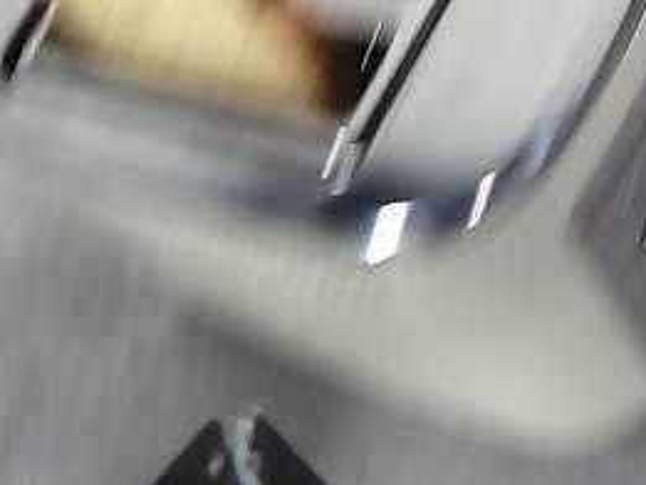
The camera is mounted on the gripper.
Operator: What's the range from the camera to the toaster at 417,139? I need it in cm. A rough figure will do.
Robot: 29 cm
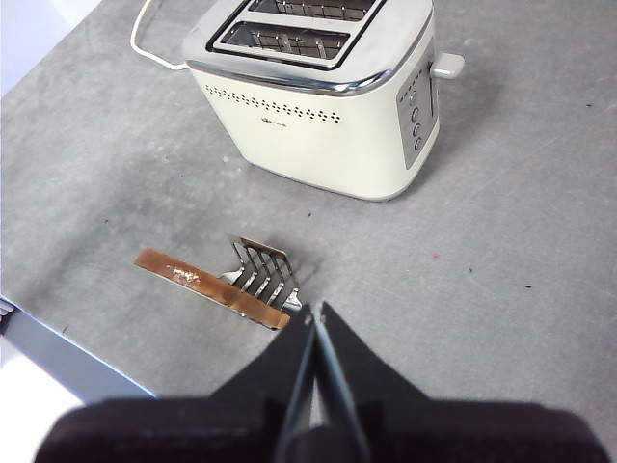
Operator: What's the range from the camera to the toaster at 318,124? I need it in cm. A rough figure will do.
Robot: 41 cm
